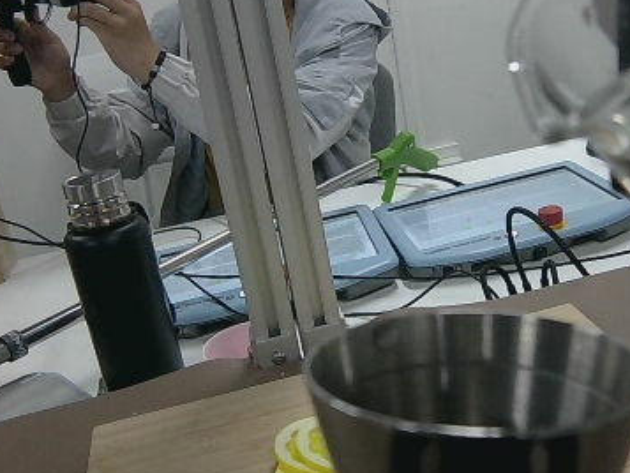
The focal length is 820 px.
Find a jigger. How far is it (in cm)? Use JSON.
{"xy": [479, 387], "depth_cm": 17.5}
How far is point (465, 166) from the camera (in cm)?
128.7
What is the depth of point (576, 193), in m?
1.04
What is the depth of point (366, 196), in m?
1.18
